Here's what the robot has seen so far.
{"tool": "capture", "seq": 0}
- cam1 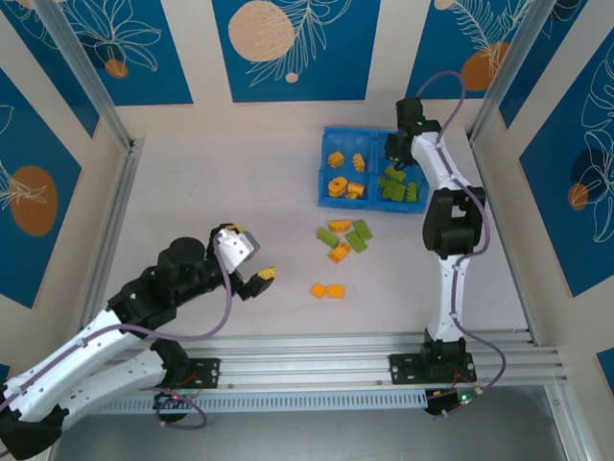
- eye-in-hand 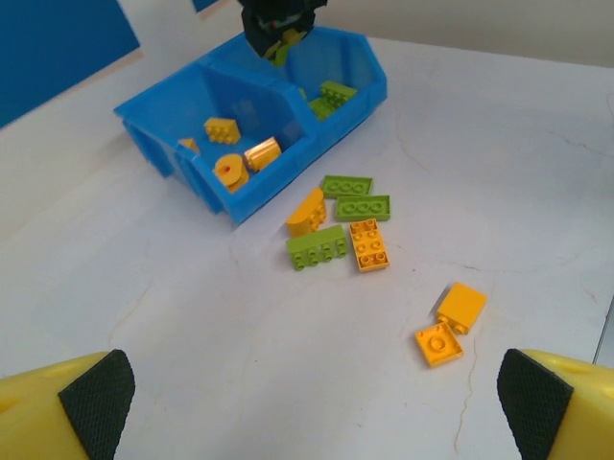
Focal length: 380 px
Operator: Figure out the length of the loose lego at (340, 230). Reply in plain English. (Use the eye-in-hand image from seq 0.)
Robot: Probably 6.1 centimeters.
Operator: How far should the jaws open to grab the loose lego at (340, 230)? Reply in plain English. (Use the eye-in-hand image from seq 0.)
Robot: My estimate is 3.6 centimeters.
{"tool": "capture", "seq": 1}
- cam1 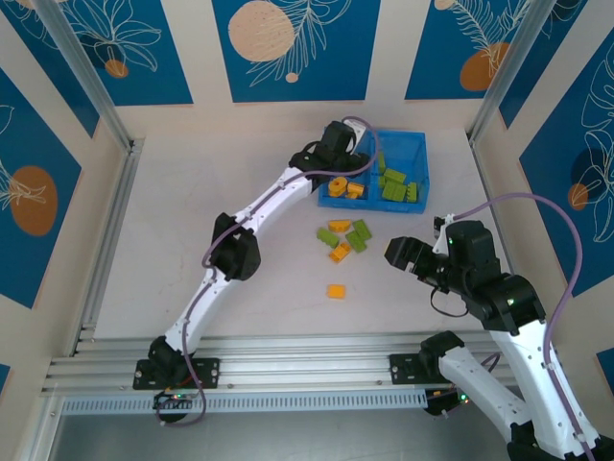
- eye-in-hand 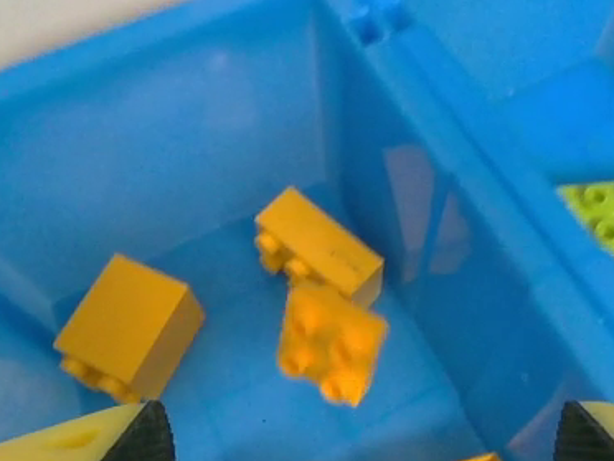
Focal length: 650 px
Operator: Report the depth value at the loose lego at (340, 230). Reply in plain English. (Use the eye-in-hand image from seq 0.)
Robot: Depth: 40.9 centimeters.
